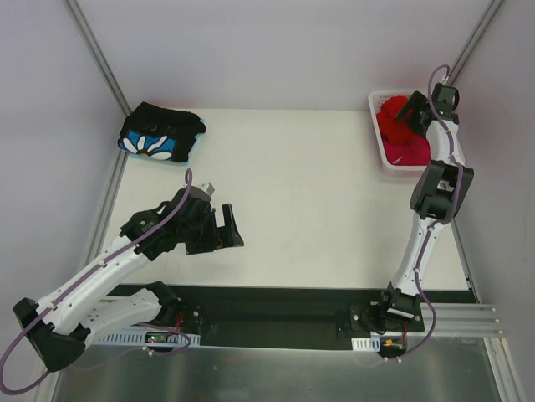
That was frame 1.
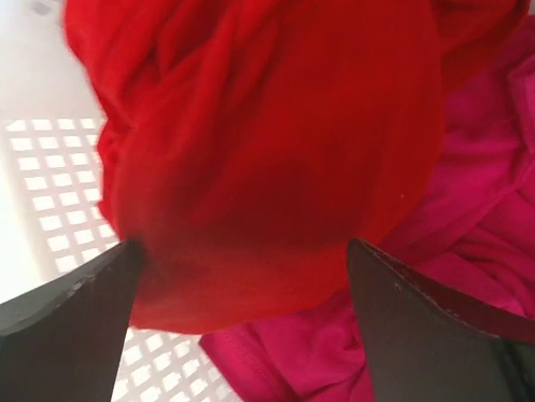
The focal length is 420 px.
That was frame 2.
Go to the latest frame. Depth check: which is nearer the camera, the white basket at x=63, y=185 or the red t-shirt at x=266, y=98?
the red t-shirt
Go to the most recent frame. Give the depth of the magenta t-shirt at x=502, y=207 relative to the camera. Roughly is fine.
7 inches
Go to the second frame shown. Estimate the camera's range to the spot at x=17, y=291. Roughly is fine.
13 inches
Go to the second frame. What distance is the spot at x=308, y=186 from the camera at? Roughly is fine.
5 inches
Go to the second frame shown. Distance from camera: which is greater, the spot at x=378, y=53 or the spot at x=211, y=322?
the spot at x=211, y=322
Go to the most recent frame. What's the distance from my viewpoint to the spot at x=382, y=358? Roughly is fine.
5 inches
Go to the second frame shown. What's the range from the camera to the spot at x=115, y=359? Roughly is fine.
5 inches
